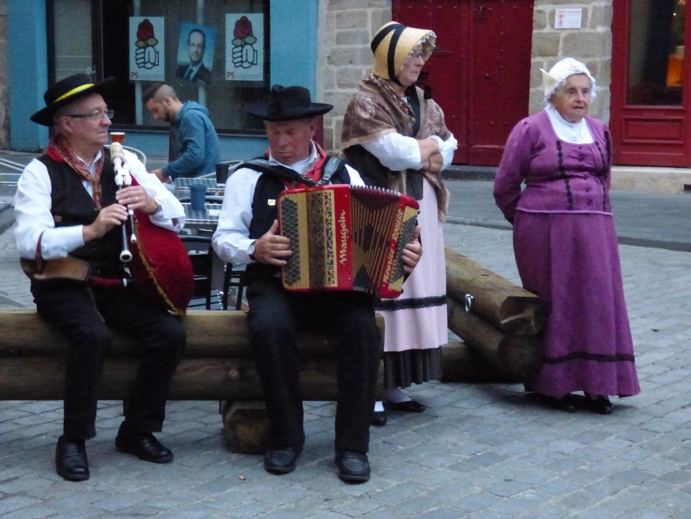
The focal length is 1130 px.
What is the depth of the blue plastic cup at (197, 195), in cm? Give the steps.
Edges: (198, 184), (198, 210)
True size ≈ 13.9 cm
Size in the image = 210 − 184 = 26 px
Distance = focal length × true size ÷ size in the image = 1130 × 13.9 ÷ 26 = 604.1 cm
